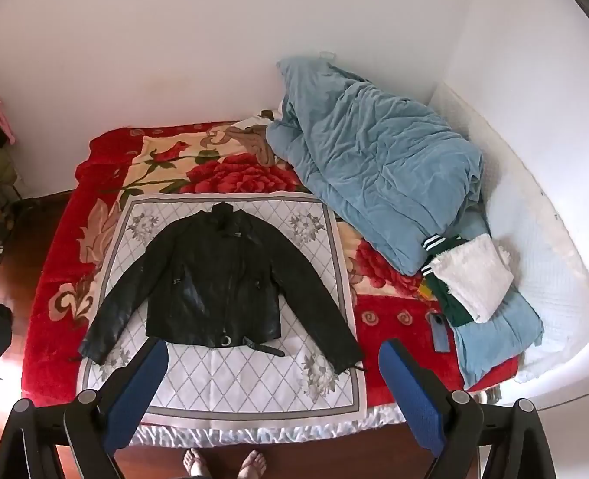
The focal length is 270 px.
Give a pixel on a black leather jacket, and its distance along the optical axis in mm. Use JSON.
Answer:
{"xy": [213, 291], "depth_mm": 863}

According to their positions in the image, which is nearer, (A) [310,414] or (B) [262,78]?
(A) [310,414]

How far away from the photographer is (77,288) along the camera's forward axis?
747mm

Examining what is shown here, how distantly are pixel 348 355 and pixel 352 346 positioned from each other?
0.034m

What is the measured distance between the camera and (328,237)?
1070 millimetres

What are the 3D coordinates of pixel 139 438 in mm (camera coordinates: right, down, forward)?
(-467, 601, 538)

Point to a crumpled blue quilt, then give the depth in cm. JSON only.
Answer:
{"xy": [374, 170], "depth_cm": 109.2}

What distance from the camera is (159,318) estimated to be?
0.768m

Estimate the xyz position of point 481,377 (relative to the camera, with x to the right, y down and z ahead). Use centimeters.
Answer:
(78.0, 53.1, 77.6)

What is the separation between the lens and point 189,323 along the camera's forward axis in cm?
78.3

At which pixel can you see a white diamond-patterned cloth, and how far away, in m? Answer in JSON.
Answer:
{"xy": [231, 382], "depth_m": 0.696}

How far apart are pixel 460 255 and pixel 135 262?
1.251 m

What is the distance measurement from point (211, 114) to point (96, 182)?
74.7 centimetres

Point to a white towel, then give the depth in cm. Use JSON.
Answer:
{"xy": [469, 278], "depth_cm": 87.5}

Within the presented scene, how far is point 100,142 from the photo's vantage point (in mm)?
1185

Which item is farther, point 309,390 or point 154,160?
point 154,160

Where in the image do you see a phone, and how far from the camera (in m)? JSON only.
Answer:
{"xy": [440, 332], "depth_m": 0.921}

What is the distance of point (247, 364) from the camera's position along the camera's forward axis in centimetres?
74.4

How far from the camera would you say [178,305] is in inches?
31.89

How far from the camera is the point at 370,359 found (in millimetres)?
812

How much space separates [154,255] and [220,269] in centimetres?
25.8
